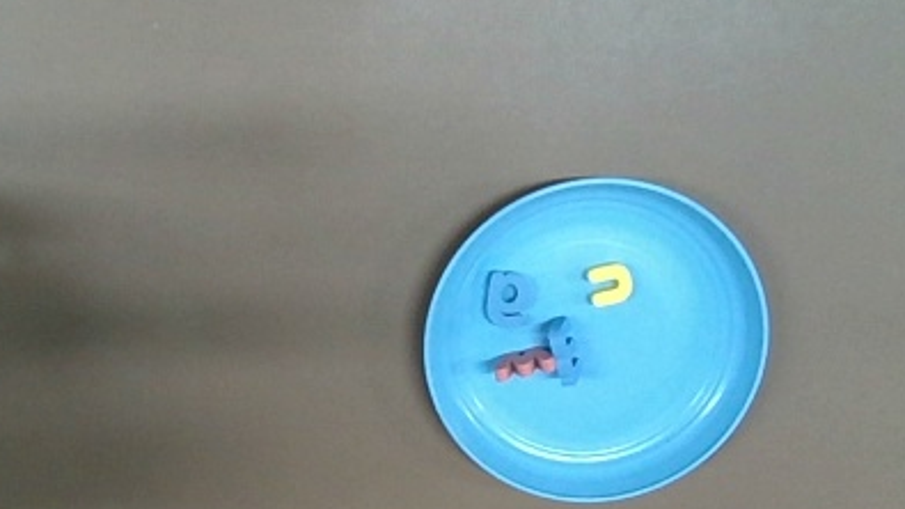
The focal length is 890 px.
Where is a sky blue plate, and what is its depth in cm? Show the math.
Position in the image: (612, 427)
Edges: (425, 340), (768, 340)
Apparent span = 768 - 425 = 343 px
Physical span: about 19.8 cm
Depth = focal length * physical span / apparent span = 890 * 19.8 / 343 = 51.4 cm
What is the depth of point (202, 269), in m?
0.524
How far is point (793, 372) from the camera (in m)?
0.538
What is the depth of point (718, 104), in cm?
49.2
